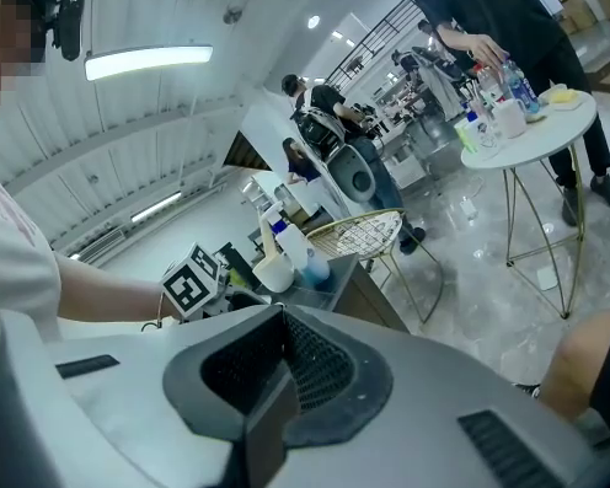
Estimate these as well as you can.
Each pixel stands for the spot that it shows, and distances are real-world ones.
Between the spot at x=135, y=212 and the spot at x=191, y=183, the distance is 1.46 metres.
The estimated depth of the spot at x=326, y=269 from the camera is 0.36 metres.
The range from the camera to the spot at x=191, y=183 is 3.85 metres.
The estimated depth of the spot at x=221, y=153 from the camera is 3.58 metres.
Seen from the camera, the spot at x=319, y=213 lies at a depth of 3.45 metres.
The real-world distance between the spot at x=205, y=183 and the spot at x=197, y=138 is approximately 1.79 metres.
